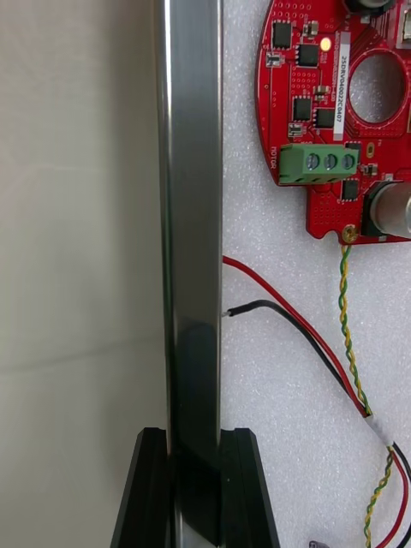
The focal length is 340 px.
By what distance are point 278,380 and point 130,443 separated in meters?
0.074

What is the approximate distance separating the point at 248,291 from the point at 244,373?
40 mm

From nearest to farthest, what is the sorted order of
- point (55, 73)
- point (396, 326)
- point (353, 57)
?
point (55, 73), point (353, 57), point (396, 326)

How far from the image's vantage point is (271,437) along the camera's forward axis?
170mm

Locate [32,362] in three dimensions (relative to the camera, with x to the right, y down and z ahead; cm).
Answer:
(-6.4, 3.4, 13.0)

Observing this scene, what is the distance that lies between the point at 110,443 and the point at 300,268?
4.43 inches

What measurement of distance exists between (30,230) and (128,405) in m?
0.081

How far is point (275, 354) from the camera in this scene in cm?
15.8

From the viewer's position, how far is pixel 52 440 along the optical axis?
0.455 ft

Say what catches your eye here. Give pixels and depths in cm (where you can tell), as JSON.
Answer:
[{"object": "circuit board", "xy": [335, 121], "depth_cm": 13.5}, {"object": "metal tray", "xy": [193, 215]}]

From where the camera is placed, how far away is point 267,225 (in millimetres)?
141

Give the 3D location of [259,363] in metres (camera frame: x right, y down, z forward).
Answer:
(0.028, 0.042, 0.157)

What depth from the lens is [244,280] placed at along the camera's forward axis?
0.145 m

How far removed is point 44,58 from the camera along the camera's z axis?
108 millimetres

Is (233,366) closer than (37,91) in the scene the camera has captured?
No

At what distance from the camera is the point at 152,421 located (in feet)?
0.489

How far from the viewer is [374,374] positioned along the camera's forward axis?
0.175 m

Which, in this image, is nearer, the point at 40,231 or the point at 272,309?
the point at 40,231
